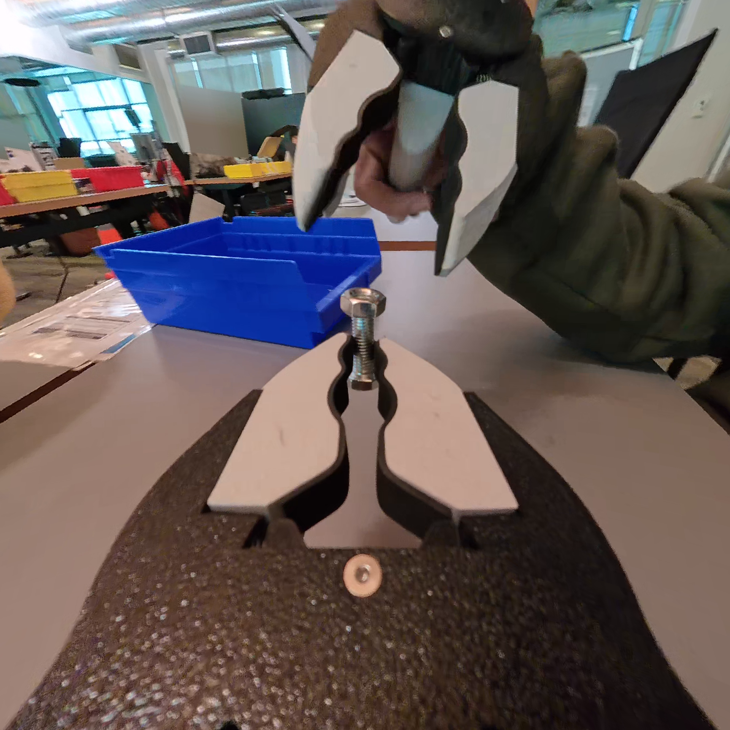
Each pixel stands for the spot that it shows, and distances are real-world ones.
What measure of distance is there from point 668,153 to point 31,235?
15.395 ft

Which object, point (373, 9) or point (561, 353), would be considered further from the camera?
point (561, 353)

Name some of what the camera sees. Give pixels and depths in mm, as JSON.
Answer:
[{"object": "grey table", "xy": [513, 395], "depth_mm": 267}, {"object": "silver hex bolt", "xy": [363, 336], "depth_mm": 130}, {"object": "blue bin", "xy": [237, 284], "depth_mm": 318}]

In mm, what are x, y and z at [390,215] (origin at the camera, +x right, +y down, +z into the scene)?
(17, -102, 208)

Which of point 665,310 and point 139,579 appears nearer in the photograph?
point 139,579

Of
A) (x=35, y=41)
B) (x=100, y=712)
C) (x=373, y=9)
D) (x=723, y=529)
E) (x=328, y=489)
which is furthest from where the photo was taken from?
(x=35, y=41)

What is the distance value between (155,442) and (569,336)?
37.4 cm

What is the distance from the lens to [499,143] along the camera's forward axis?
0.127 meters

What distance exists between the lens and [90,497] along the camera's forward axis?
0.673ft

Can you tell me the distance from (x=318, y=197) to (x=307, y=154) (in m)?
0.017

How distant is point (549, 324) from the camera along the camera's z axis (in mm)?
288

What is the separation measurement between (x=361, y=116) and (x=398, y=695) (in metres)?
0.165

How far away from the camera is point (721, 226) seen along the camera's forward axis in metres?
0.226

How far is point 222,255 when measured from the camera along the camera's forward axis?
1.746ft

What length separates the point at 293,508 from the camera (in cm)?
6.4

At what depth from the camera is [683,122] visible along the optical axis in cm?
269.1

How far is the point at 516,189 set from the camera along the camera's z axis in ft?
0.687

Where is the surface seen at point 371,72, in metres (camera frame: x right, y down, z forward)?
(0.003, -0.123, 0.129)
